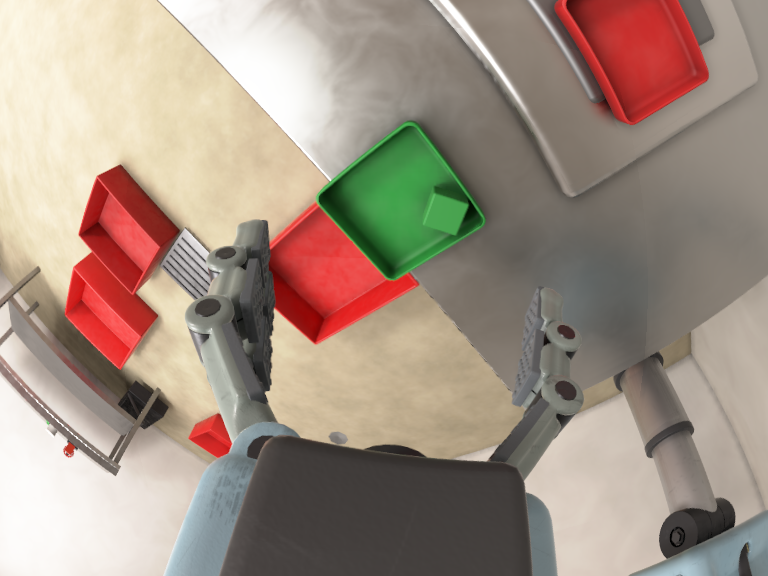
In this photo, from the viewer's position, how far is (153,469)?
8.940 ft

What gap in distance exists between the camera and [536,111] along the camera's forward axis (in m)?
0.26

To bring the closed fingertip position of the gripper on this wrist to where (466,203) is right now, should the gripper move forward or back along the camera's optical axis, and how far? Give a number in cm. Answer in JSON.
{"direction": "forward", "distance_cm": 16.8}

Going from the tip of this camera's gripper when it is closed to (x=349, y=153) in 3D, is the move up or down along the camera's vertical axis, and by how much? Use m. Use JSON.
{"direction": "up", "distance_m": 0.136}

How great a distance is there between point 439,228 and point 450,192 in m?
0.04

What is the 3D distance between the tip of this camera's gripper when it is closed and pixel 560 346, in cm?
7.1

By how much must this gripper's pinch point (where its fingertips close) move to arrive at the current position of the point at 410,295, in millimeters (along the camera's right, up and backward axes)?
(114, -37, -1398)

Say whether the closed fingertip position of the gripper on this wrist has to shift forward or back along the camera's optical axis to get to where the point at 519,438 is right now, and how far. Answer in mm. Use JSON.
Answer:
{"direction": "back", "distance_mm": 69}

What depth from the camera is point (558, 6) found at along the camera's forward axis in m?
0.18

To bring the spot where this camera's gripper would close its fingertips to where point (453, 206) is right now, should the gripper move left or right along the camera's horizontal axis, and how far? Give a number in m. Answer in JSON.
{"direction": "right", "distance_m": 0.060}

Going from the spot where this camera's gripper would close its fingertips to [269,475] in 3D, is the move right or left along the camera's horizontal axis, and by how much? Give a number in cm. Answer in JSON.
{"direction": "left", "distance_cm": 2.0}

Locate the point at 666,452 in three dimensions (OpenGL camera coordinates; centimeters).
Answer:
(55.8, -32.5, -44.0)

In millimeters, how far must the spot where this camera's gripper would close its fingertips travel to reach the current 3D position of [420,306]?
1440

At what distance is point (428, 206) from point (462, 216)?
1.38 inches

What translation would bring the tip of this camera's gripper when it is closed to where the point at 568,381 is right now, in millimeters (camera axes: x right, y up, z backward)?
(50, -32, 53)

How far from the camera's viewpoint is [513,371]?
0.48 meters

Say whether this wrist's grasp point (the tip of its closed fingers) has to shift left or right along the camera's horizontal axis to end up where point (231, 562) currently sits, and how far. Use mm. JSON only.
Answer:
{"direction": "left", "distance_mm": 22}

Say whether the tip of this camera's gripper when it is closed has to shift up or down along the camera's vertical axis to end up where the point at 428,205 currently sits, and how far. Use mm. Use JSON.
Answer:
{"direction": "up", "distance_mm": 80}

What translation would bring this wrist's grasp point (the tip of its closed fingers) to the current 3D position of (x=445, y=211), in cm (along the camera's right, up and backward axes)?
(5.2, 7.3, -17.4)

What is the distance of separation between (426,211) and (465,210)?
0.04 metres
